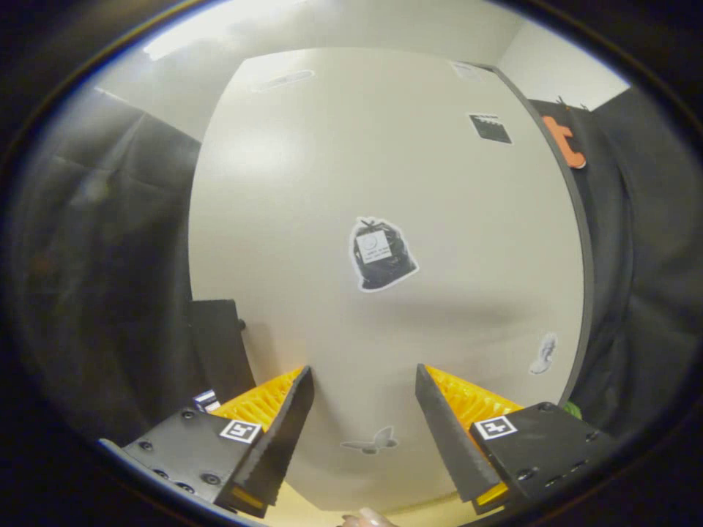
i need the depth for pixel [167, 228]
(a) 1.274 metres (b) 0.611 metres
(b) 0.611 metres

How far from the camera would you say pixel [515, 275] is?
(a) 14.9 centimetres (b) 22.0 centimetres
(a) 14.9 centimetres

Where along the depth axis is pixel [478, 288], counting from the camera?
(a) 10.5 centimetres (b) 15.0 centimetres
(b) 15.0 centimetres

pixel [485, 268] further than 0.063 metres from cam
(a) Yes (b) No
(a) Yes

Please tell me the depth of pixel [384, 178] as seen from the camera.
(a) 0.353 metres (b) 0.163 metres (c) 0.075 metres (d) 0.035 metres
(b) 0.163 metres

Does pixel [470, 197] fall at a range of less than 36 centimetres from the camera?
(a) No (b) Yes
(b) Yes

